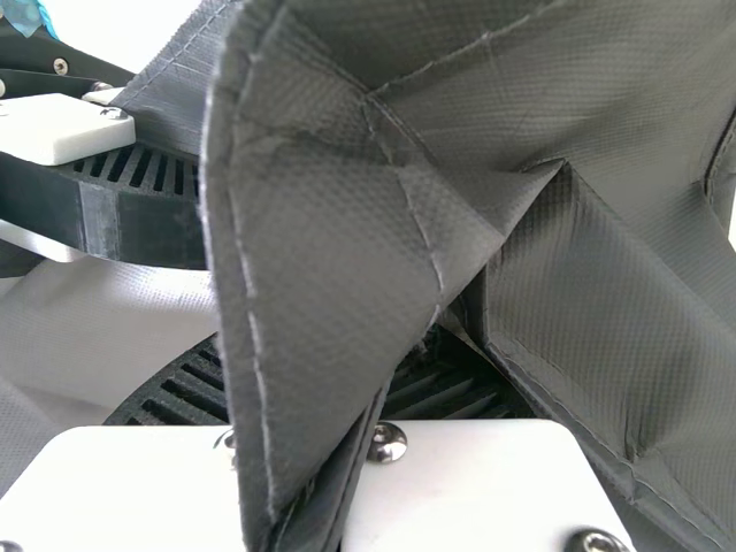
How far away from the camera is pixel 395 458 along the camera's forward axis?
0.220 feet
